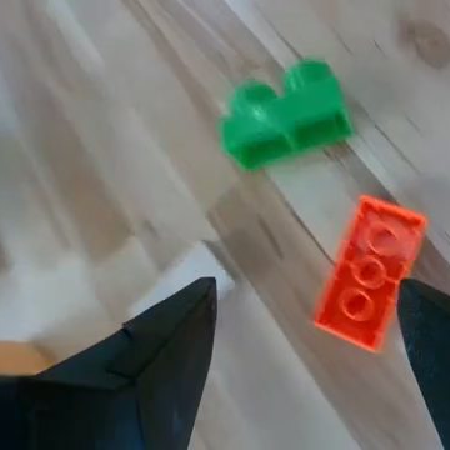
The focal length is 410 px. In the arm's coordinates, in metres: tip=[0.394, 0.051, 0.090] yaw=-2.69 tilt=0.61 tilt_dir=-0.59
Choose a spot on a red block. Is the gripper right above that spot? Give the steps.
Red block: pixel (369, 271)
Spot straight below the gripper: (360, 297)
Error right in the picture ≈ 0.005 m
Error up in the picture ≈ 0.012 m
Picture right, in the arm's axes = (cos(yaw), sin(yaw)) = (cos(-2.69), sin(-2.69)) = (-0.900, -0.436)
Picture up, in the arm's axes = (-sin(yaw), cos(yaw)) = (0.436, -0.900)
Move = error right × picture right + error up × picture up = 0.005 × (-0.900, -0.436) + 0.012 × (0.436, -0.900) = (0.001, -0.013) m
Goal = tip + move = (0.394, 0.051) + (0.001, -0.013) = (0.395, 0.038) m
Distance to move = √(0.001² + (-0.013)²) = 0.013 m
Lined up (within 0.02 m)? 0.013 < 0.02, so yes
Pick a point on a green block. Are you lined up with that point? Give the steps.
Green block: pixel (285, 114)
Spot straight below the gripper: (360, 297)
Error right in the picture ≈ -0.030 m
Error up in the picture ≈ 0.088 m
Picture right, in the arm's axes = (cos(yaw), sin(yaw)) = (cos(-2.69), sin(-2.69)) = (-0.900, -0.436)
Picture up, in the arm's axes = (-sin(yaw), cos(yaw)) = (0.436, -0.900)
Move = error right × picture right + error up × picture up = -0.030 × (-0.900, -0.436) + 0.088 × (0.436, -0.900) = (0.065, -0.066) m
Goal = tip + move = (0.394, 0.051) + (0.065, -0.066) = (0.459, -0.015) m
Distance to move = √(0.065² + (-0.066)²) = 0.093 m
Lined up (within 0.02 m)? 0.093 ≥ 0.02, so no
